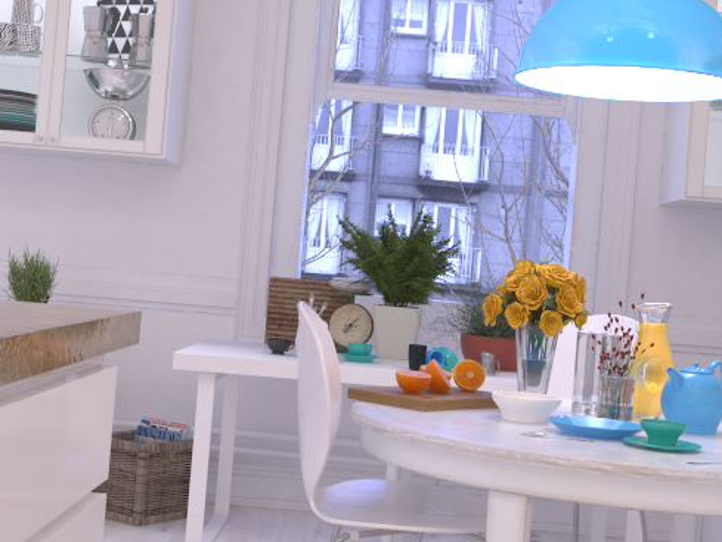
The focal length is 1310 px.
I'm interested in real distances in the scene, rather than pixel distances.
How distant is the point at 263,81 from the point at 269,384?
1.14 metres

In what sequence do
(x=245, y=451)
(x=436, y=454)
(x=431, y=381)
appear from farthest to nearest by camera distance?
(x=245, y=451) → (x=431, y=381) → (x=436, y=454)

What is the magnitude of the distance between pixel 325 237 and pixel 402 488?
542 centimetres

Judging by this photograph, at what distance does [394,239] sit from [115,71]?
117 centimetres

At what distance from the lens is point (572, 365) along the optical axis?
369 cm

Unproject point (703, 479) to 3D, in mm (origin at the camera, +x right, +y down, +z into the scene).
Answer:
(577, 350, 2210)

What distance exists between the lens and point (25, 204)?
4952 mm

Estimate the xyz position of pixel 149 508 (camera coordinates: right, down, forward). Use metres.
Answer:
(-0.71, 0.80, 4.42)

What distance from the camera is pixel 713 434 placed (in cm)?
277

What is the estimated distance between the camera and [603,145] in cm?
492

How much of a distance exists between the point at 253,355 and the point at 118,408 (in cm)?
110

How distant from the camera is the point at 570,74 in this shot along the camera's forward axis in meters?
3.39

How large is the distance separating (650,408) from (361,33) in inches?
99.8

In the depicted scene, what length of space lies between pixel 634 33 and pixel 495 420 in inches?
36.1

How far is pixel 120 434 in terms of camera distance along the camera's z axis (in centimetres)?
461

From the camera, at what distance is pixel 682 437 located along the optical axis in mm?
2673

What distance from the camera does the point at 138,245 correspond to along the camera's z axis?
4.94m

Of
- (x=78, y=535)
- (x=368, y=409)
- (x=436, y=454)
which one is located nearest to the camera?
(x=78, y=535)

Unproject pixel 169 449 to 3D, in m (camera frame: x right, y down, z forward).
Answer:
(-0.65, 0.60, 4.46)

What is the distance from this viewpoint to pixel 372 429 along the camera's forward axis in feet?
8.38

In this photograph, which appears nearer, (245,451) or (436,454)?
(436,454)

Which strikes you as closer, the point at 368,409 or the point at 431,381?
the point at 368,409

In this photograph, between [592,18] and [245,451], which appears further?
[245,451]
